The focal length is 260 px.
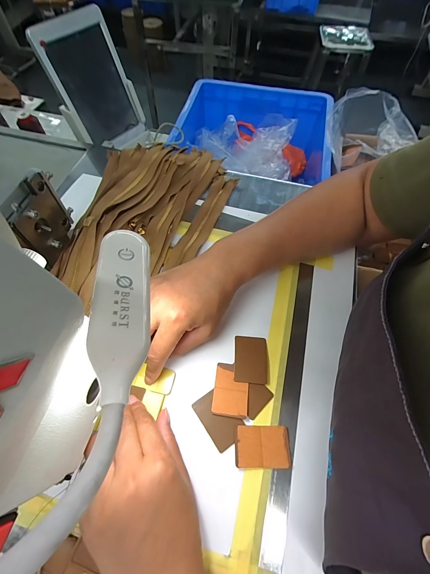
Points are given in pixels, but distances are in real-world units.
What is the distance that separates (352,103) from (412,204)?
42.2cm

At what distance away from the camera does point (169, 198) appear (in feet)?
1.286

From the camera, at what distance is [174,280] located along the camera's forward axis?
0.826ft

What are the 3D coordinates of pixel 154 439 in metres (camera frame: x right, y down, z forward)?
(-0.048, 0.119, 0.198)

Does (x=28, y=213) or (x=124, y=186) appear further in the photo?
(x=124, y=186)

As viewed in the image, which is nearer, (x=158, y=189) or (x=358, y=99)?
(x=158, y=189)

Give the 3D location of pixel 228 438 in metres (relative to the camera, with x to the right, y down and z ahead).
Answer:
(0.013, 0.146, 0.247)

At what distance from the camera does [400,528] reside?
0.466 ft

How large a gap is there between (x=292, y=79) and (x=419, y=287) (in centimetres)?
242.8

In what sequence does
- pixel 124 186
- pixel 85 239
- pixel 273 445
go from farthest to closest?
1. pixel 124 186
2. pixel 85 239
3. pixel 273 445

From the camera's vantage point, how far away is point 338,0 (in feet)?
6.533

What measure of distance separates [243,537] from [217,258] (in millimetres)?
249

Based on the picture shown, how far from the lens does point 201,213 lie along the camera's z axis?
0.398 m

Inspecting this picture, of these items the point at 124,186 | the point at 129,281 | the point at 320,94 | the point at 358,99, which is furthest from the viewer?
the point at 320,94

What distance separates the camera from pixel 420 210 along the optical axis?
26.1 cm

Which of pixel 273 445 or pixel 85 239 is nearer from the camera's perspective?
pixel 273 445

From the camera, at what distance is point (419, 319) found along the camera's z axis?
0.619ft

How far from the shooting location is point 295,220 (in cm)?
30.1

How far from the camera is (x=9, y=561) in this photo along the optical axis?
0.184ft

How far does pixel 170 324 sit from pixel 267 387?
5.06 inches

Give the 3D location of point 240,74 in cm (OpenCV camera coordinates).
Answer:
(20.6, -175.8, 225.4)

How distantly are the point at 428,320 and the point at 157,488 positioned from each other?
0.218 metres

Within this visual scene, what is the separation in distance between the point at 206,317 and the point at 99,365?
0.471 ft
